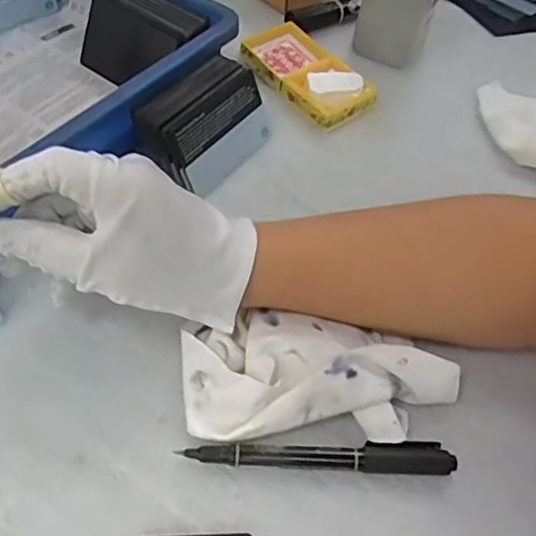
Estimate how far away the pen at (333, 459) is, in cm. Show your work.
Edge pixels: (182, 455), (455, 455)
Physical size parallel to the image plane ≈ 13.4 cm
Size in pixels = 455 - 182 = 273 px
Focal length ≈ 620 px
Depth = focal length · physical size / size in pixels = 620 · 13.4 / 273 = 30.4 cm
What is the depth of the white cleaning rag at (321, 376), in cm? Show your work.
Edge pixels: (183, 374), (461, 376)
Physical size parallel to the image plane ≈ 14.4 cm
Size in pixels = √((461 - 183)² + (376 - 374)²) = 278 px
Depth = focal length · physical size / size in pixels = 620 · 14.4 / 278 = 32.1 cm
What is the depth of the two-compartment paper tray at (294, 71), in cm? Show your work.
Edge pixels: (257, 34), (357, 116)
Physical size parallel to the image plane ≈ 10.4 cm
Size in pixels = √((357 - 257)² + (116 - 34)²) = 129 px
Depth = focal length · physical size / size in pixels = 620 · 10.4 / 129 = 50.0 cm
